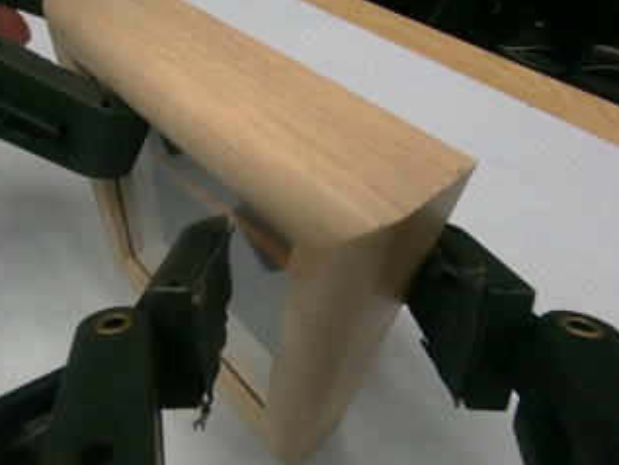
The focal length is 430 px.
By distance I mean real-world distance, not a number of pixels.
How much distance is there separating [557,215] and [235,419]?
0.663ft

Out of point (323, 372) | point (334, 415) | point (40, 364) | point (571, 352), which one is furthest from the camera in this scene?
point (40, 364)

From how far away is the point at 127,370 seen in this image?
5.6 centimetres

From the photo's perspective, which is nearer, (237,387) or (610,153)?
(237,387)

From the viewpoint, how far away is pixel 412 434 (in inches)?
6.29

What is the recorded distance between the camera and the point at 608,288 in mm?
214

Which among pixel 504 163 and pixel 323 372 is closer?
pixel 323 372

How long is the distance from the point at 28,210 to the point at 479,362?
0.743 ft

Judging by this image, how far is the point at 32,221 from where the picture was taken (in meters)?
0.207

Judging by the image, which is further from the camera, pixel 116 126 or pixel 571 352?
pixel 116 126

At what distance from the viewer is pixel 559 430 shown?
0.068m

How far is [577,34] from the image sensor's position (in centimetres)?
152.5

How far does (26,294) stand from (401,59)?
314 millimetres

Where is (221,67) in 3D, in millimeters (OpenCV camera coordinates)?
(-17, -32, 82)

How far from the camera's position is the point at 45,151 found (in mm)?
87

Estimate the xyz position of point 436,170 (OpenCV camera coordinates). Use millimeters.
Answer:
(20, -10, 70)

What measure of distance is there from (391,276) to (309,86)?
39 millimetres

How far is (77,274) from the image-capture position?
190 millimetres

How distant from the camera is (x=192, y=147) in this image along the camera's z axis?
7.4cm

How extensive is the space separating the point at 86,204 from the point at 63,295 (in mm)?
58

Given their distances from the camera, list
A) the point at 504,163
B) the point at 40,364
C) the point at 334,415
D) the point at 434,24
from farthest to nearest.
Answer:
the point at 434,24
the point at 504,163
the point at 40,364
the point at 334,415

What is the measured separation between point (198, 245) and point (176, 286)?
13mm

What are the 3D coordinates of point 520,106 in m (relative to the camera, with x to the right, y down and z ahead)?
(0.152, -0.091, 0.319)
